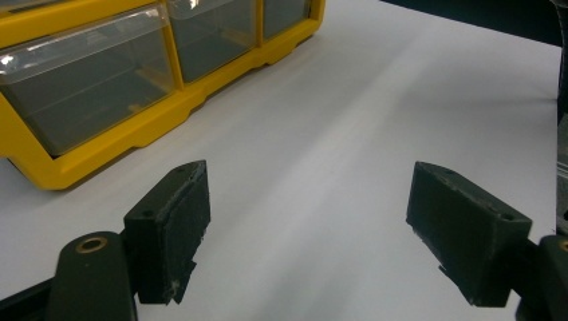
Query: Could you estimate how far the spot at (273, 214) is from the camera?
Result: 228mm.
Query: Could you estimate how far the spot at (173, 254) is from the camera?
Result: 71mm.
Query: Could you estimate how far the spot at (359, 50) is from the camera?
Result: 416mm.
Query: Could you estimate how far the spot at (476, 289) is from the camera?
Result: 69mm.
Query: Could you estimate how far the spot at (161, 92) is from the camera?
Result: 268mm.
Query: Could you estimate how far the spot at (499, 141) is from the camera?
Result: 306mm.
